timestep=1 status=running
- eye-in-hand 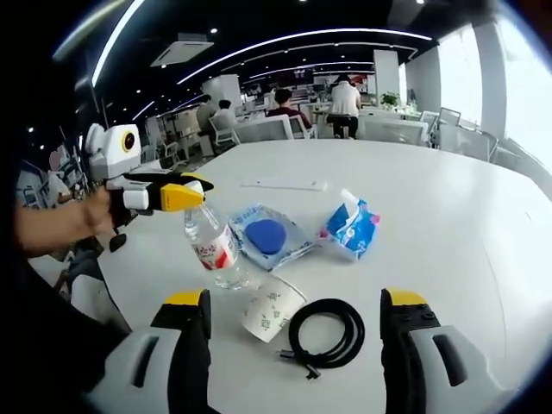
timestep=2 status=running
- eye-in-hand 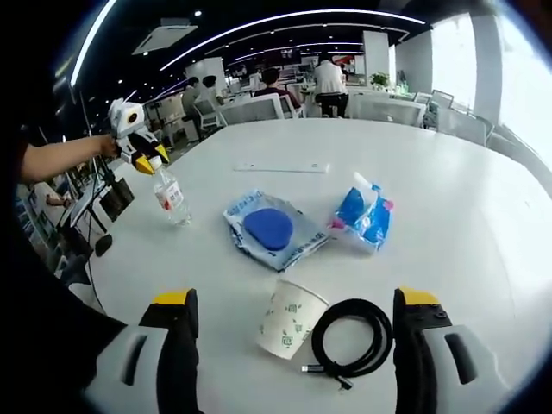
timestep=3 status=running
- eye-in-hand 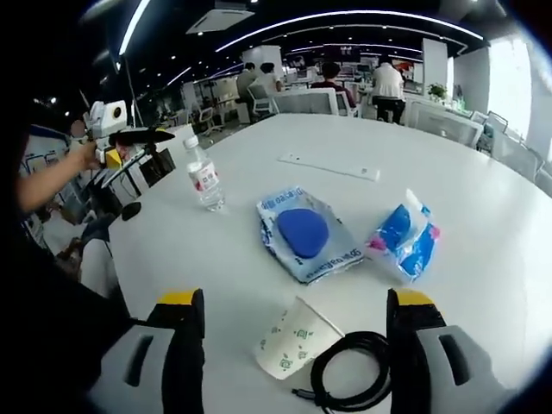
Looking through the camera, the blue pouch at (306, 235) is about thirty centimetres away.
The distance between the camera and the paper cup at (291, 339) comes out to fourteen centimetres.
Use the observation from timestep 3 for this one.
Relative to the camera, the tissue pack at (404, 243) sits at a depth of twenty-two centimetres.
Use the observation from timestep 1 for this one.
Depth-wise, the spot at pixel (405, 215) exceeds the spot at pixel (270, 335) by twenty centimetres.
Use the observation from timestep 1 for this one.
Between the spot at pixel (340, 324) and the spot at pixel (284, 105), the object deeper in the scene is the spot at pixel (284, 105).
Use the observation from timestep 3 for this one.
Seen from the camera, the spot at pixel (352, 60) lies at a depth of two hundred thirty-five centimetres.
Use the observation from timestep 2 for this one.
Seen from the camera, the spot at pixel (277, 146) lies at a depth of sixty-seven centimetres.
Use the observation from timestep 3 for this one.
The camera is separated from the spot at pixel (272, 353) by thirteen centimetres.
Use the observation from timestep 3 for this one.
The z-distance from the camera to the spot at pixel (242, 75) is two hundred seventy centimetres.
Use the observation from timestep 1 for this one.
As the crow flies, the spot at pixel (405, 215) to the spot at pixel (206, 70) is six hundred thirty-one centimetres.
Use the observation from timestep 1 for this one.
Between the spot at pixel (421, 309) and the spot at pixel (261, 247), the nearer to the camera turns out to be the spot at pixel (421, 309).
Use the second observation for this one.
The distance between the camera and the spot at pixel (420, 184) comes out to forty centimetres.
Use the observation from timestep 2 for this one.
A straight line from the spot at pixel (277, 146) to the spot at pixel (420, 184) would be fifty-one centimetres long.
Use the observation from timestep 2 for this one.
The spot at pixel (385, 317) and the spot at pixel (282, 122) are one hundred one centimetres apart.
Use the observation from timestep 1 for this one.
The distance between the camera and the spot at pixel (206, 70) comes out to three hundred ninety-five centimetres.
